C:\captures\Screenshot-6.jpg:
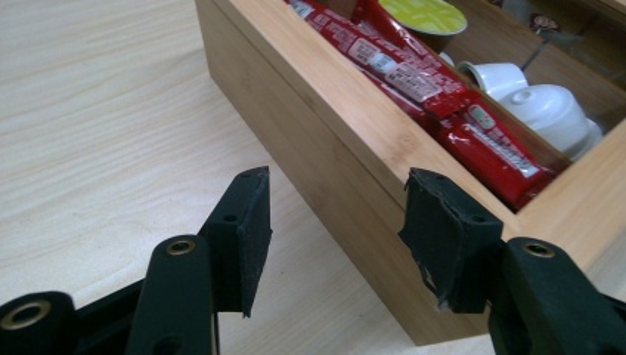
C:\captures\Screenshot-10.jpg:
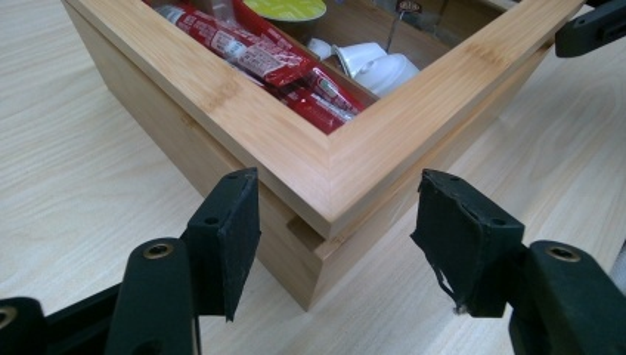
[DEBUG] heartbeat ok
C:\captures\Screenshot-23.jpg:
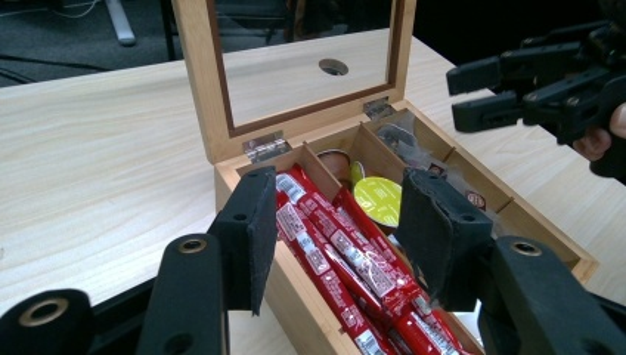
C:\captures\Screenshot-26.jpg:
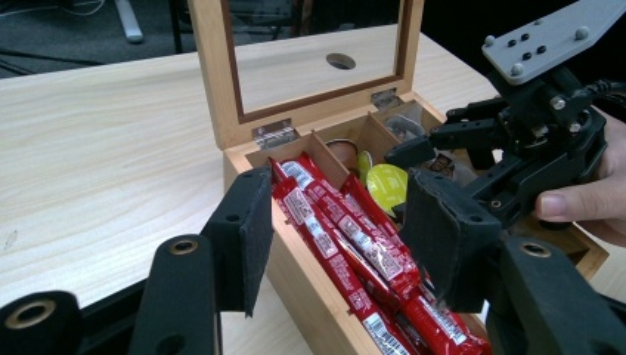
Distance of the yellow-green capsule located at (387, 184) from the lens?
about 25.8 cm
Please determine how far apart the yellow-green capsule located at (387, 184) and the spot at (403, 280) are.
about 8.3 cm
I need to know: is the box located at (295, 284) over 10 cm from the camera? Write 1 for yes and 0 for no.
1
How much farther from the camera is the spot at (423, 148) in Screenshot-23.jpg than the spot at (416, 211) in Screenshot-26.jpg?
24.8 cm
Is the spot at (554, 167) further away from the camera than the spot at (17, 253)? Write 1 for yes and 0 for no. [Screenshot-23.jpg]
1
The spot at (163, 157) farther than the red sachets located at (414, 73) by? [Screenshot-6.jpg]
about 5.6 cm
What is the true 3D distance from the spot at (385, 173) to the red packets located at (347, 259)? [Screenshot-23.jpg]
about 11.5 cm
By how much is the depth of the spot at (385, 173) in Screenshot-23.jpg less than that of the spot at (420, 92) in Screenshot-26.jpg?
20.1 cm
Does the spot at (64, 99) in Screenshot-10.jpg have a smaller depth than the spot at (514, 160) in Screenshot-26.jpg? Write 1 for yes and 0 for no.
0
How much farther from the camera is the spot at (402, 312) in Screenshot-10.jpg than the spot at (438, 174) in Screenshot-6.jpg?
8.2 cm
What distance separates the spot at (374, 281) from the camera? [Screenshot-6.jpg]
about 16.8 cm
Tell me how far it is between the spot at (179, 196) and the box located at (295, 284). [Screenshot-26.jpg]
about 15.2 cm
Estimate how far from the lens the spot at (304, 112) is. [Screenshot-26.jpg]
about 28.4 cm
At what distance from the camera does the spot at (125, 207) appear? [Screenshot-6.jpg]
about 18.5 cm
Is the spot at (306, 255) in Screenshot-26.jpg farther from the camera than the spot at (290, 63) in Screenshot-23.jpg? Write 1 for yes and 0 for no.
0
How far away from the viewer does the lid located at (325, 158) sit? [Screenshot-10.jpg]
about 10.9 cm
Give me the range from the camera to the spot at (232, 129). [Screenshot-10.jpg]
about 9.9 cm
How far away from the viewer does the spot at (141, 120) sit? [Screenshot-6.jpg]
about 21.8 cm
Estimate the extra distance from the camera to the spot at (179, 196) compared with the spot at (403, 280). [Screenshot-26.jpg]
about 10.1 cm
